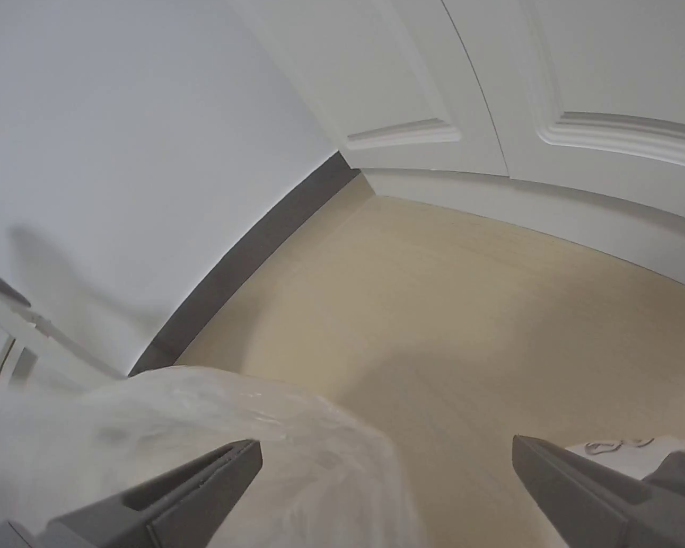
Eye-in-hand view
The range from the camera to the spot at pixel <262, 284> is 69.4cm.
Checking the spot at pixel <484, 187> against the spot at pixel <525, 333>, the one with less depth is the spot at pixel <525, 333>.
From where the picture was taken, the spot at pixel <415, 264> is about 39.8cm away.
